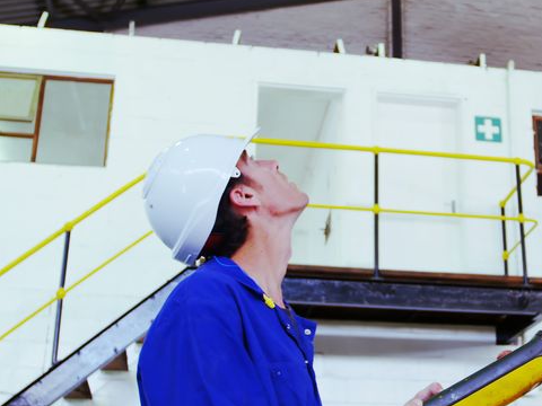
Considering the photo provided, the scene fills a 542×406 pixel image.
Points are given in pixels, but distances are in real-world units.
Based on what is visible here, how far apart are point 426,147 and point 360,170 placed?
87 centimetres

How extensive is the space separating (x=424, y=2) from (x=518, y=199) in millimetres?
7607

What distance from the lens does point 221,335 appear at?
180cm

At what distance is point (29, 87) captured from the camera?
32.1 ft

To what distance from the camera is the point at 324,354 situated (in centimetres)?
864

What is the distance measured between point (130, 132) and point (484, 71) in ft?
12.9

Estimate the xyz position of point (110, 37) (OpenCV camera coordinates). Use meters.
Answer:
(-1.67, -1.74, 10.05)

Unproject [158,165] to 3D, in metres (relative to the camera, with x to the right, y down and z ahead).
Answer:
(-0.27, -0.09, 2.34)

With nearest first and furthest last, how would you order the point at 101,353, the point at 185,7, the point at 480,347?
the point at 101,353 → the point at 480,347 → the point at 185,7

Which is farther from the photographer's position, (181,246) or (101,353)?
(101,353)

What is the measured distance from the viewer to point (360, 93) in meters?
9.98

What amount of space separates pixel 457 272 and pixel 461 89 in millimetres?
2212

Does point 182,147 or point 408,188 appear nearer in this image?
point 182,147

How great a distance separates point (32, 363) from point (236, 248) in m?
6.85

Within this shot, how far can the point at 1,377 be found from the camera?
858 cm

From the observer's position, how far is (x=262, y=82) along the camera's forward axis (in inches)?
391

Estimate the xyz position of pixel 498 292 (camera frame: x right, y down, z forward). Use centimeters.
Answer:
(200, 79, 799)

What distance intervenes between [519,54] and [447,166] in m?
6.64

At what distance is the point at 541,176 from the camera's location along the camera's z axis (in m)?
9.85

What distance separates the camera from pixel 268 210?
2278mm

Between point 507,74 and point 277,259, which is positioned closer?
point 277,259

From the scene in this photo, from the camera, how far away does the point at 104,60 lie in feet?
32.6

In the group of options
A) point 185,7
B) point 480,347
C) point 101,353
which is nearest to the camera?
point 101,353
